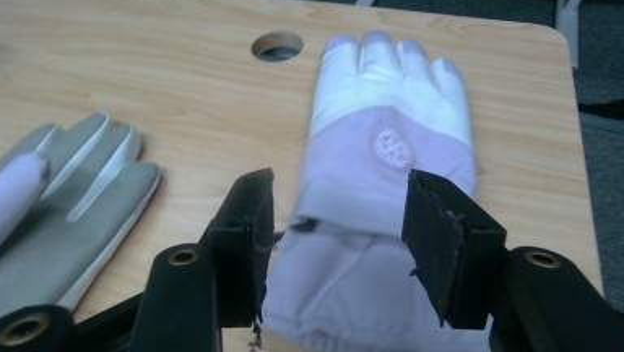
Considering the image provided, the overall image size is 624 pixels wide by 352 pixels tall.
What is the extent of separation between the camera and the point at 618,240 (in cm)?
84.5

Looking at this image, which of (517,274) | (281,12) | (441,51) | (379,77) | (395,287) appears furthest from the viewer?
(281,12)

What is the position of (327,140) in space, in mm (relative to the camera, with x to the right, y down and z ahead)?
(9, -22, 215)

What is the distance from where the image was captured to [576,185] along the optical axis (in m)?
0.227

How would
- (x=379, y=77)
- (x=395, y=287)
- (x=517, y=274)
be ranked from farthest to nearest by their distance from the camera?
(x=379, y=77), (x=395, y=287), (x=517, y=274)

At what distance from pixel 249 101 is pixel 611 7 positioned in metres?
1.720

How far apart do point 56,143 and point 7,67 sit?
176 mm

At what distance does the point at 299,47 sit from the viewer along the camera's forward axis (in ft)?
1.131

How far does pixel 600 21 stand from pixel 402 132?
63.28 inches

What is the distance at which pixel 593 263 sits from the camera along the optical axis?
197 millimetres

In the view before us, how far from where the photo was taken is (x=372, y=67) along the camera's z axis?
24.6cm

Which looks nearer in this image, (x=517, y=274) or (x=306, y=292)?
(x=517, y=274)

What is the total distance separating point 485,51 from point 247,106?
8.36 inches

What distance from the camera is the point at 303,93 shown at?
0.966ft

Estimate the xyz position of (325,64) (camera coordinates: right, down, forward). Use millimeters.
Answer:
(10, -85, 269)

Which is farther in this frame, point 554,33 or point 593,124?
point 593,124

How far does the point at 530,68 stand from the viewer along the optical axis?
297mm

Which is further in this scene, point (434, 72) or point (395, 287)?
point (434, 72)

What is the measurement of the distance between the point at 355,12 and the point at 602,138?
1.027m

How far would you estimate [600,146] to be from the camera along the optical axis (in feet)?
3.296

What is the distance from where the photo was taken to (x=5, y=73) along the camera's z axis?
33.7 centimetres

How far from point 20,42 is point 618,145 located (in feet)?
4.366

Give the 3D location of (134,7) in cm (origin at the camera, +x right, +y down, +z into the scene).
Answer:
(-20.2, -19.2, 39.9)
